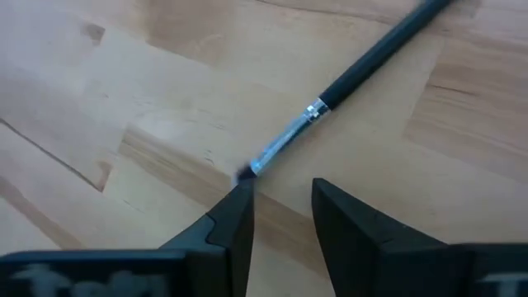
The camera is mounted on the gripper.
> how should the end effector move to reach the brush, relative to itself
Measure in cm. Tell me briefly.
Should be 4.1 cm right, 5.9 cm up and 1.4 cm forward.
